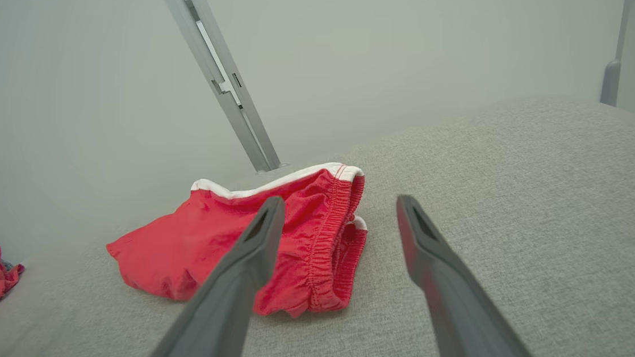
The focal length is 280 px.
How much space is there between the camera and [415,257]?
0.083 metres

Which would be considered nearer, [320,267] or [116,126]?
[320,267]

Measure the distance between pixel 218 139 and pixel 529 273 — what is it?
2.418ft

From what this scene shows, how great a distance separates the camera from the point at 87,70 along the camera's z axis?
67.3 cm

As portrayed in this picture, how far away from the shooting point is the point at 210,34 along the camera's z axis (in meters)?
0.649

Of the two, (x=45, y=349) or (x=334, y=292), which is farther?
(x=45, y=349)

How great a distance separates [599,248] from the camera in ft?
0.588

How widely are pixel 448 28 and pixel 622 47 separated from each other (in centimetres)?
50.2

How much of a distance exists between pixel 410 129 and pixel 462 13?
0.401 metres

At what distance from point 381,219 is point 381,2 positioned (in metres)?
0.560

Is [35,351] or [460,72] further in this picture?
[460,72]

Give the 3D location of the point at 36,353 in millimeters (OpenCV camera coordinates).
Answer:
(-287, 178, 273)

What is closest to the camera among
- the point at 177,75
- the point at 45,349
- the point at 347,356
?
the point at 347,356

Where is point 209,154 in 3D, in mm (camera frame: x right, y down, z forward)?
(-300, -65, 789)

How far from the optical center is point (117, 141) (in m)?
0.760

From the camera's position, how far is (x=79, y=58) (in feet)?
2.159

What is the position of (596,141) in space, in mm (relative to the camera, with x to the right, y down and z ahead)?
(293, -39, 272)

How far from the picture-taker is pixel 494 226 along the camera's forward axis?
0.730 ft

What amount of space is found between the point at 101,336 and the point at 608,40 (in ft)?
3.788

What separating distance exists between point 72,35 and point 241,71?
38.3 cm

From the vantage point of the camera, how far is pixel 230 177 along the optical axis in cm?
81.6

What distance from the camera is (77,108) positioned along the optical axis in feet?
2.341

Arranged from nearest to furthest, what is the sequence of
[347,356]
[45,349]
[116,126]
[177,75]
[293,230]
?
[347,356]
[293,230]
[45,349]
[177,75]
[116,126]
